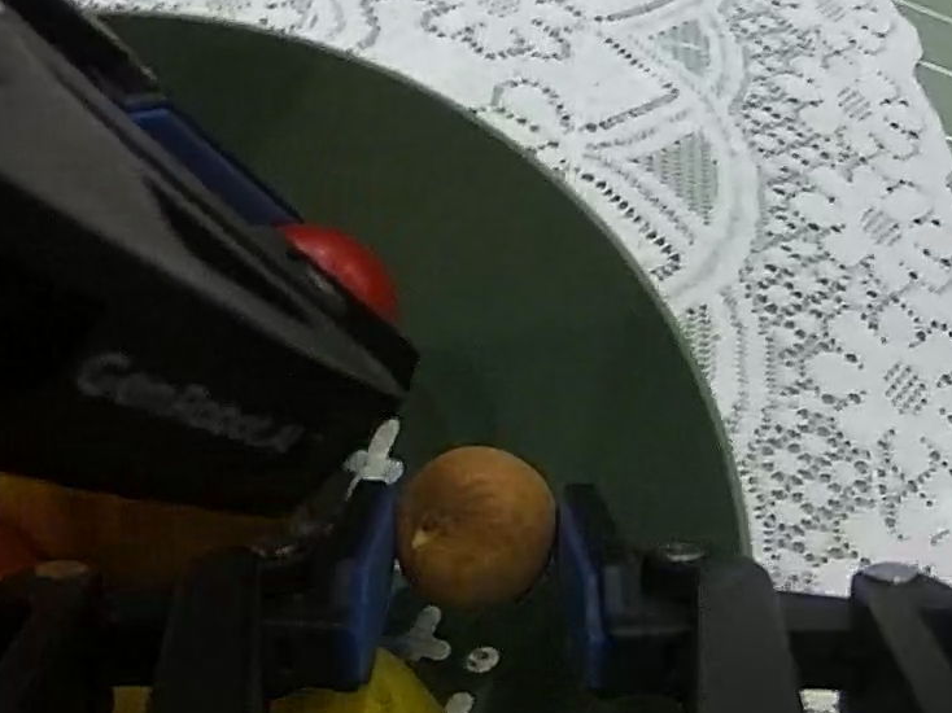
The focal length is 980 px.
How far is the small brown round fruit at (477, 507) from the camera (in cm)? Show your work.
Real size ≈ 2.5 cm
Edges: (477, 445), (477, 611)
Size in the image = 611 − 445 = 166 px
Depth = focal length × real size / size in the image = 980 × 2.5 / 166 = 14.8 cm
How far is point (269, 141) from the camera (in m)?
0.186
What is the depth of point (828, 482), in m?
0.239
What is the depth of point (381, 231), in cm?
18.8
